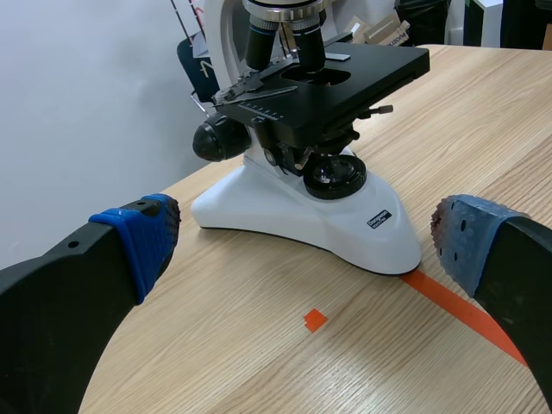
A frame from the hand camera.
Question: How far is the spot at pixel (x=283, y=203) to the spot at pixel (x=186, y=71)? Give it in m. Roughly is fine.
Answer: ~1.09 m

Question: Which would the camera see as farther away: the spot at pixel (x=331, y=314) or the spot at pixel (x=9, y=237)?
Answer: the spot at pixel (x=9, y=237)

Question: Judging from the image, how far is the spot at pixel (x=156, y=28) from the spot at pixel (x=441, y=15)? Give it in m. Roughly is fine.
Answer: ~1.49 m

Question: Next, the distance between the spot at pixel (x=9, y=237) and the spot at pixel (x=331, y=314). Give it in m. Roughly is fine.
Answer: ~1.22 m

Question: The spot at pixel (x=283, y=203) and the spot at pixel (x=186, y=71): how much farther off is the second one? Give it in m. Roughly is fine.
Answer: ~0.89 m

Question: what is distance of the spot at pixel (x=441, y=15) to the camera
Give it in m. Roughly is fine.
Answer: ~1.81 m

